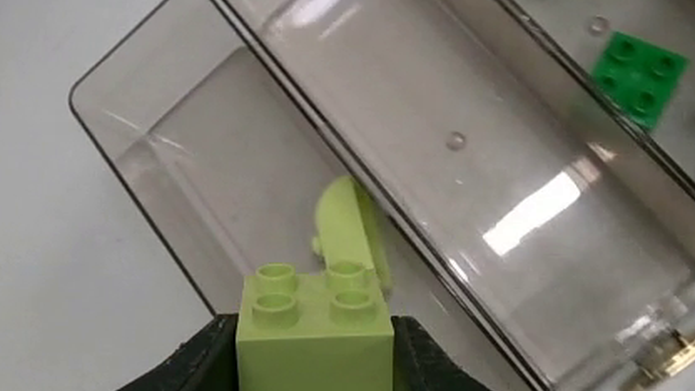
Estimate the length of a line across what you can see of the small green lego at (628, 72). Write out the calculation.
Actual size ≈ 3.1 cm
Opposite edges: (600, 57), (670, 96)
Size in pixels = sqrt((670 - 600)^2 + (96 - 57)^2) = 80 px
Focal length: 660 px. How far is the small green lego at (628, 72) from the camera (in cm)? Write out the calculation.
Depth = focal length * actual size / size in pixels = 660 * 3.1 / 80 = 25.6 cm
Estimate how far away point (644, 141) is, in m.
0.22
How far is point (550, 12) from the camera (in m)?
0.29
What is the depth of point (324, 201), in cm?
27.3
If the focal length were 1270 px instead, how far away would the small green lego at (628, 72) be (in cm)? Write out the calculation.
Depth = focal length * actual size / size in pixels = 1270 * 3.1 / 80 = 49.2 cm
